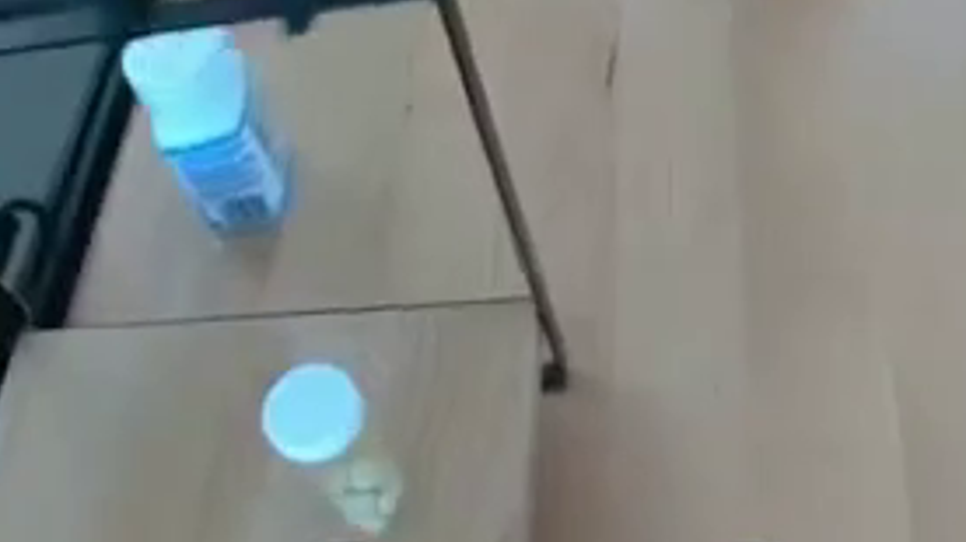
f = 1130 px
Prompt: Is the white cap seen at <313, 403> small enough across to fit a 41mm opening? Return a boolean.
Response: true

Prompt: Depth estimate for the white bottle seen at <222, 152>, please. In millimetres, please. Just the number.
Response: 447

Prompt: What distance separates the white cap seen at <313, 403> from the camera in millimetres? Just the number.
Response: 300

